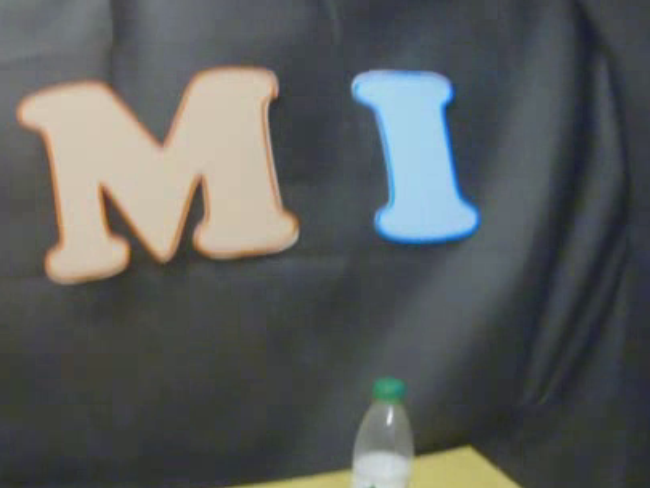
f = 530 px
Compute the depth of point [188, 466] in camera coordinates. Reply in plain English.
Somewhere near 27.8 in.
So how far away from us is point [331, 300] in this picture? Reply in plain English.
30.5 in or so.
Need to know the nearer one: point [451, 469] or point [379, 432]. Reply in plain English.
Point [379, 432] is the nearer one.
